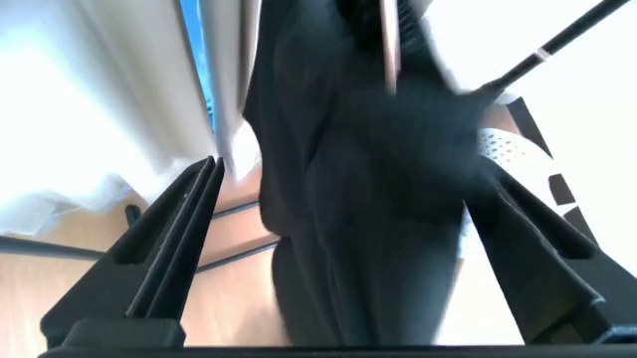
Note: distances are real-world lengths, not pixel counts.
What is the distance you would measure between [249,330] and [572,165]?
1618 mm

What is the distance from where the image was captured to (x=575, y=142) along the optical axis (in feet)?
4.889

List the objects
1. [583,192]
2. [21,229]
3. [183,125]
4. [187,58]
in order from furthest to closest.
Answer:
1. [583,192]
2. [21,229]
3. [183,125]
4. [187,58]

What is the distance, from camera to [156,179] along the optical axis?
99.7cm

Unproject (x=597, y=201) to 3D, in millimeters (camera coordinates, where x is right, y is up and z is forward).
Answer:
(1282, -101, 1461)

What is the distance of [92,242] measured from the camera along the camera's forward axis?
1.107m

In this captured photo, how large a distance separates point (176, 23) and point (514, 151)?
46.82 inches

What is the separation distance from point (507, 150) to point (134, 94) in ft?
3.988

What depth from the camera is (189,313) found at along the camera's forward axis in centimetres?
108.0

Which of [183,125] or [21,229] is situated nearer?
[183,125]

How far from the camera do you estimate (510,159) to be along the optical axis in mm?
1219

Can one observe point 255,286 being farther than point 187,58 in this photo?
Yes

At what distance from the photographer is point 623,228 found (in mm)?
1376

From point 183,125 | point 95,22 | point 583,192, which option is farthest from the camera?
point 583,192

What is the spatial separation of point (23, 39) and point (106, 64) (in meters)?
0.097

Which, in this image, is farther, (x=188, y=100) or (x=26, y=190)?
(x=26, y=190)

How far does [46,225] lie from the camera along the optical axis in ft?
3.609

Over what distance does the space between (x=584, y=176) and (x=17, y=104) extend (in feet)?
6.530

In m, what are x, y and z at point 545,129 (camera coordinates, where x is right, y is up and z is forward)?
(1.113, 0.239, 1.555)

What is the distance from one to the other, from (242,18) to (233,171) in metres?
0.702

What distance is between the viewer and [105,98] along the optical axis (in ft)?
1.889

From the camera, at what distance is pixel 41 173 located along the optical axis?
0.809 m

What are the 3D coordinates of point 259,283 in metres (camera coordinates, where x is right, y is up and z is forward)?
(-0.201, -0.373, 1.157)
